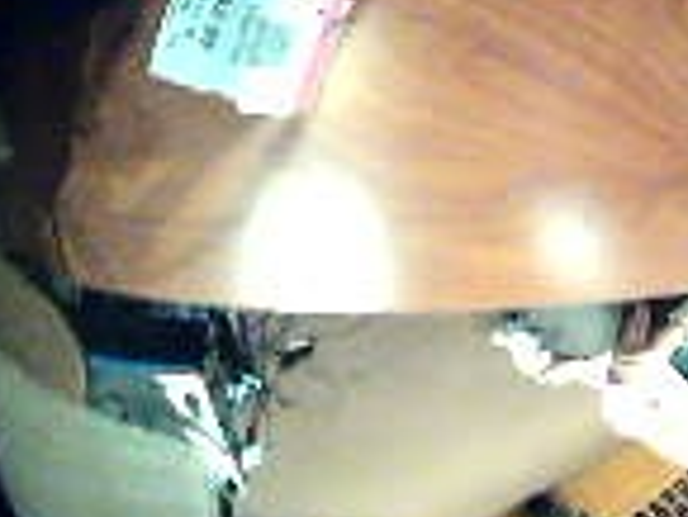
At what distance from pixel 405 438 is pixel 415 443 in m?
0.103

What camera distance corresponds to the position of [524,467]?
8.667 feet

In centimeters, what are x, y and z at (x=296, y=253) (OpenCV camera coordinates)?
(-1.7, -0.2, 14.4)

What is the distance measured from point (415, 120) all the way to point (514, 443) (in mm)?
2733

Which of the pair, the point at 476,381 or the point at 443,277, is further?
the point at 476,381

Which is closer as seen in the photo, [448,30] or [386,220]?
[448,30]

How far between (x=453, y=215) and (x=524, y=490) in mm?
4133

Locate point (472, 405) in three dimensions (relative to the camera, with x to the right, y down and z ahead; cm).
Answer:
(57.7, 77.3, 176.5)

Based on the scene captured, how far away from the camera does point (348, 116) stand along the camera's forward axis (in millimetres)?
115

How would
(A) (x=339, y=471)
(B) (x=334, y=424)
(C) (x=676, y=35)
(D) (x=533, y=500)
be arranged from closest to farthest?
(C) (x=676, y=35) → (B) (x=334, y=424) → (A) (x=339, y=471) → (D) (x=533, y=500)

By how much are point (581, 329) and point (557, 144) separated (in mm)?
516

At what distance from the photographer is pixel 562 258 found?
161 millimetres

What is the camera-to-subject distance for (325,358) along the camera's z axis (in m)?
1.373

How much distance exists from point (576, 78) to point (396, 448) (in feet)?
6.763

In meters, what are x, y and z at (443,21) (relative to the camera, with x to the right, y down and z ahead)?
(0.022, -0.071, 0.096)

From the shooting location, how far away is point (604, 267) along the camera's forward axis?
17.1cm

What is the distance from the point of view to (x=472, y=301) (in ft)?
0.560

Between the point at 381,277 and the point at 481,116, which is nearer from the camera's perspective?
the point at 481,116

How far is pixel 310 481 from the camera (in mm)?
1936

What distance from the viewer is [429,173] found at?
12.8 centimetres

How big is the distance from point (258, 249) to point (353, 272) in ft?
0.122

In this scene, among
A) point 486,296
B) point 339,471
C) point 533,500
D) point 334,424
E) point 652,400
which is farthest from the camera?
point 533,500

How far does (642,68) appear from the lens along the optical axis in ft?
0.321
